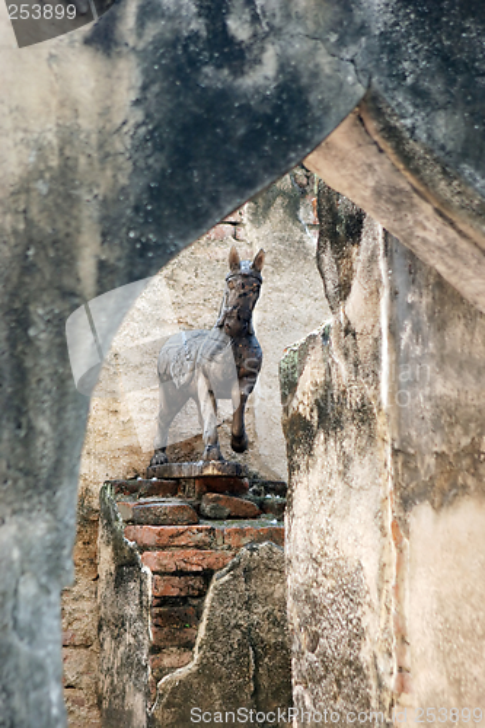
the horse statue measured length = 2 feet
